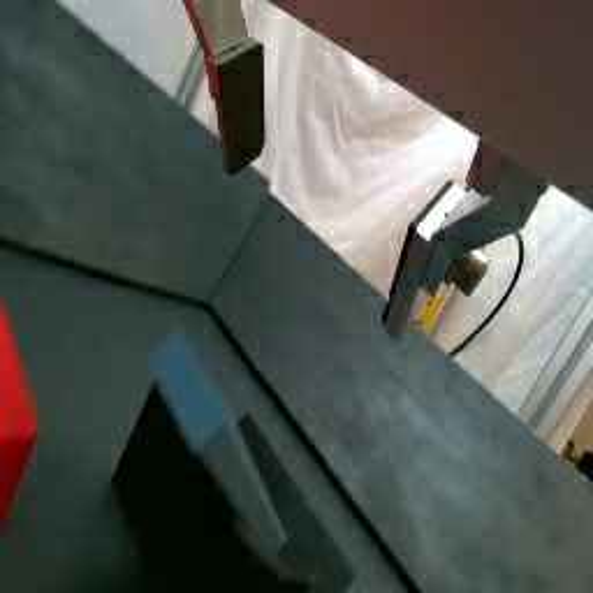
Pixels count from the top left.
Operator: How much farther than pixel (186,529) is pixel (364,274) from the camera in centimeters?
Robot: about 45.8 centimeters
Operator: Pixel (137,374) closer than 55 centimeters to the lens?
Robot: yes
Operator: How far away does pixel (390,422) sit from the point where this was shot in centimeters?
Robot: about 41.2 centimeters
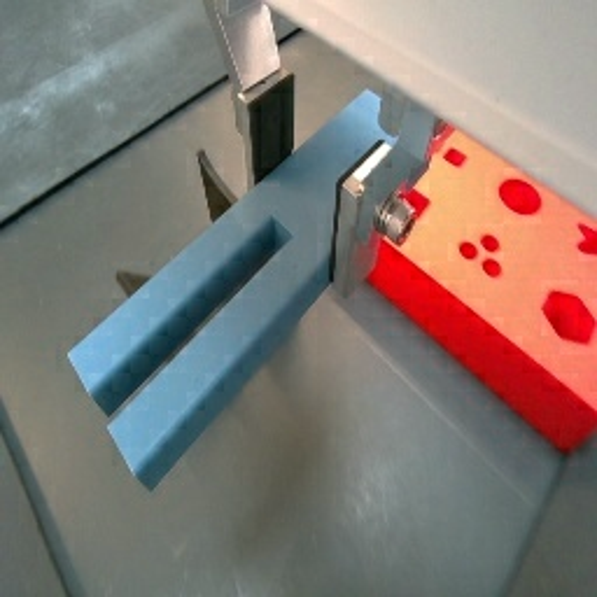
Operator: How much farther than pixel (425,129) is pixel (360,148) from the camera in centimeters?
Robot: about 6.0 centimeters
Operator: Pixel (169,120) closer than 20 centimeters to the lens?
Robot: no
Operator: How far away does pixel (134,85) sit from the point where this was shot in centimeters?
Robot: about 45.0 centimeters
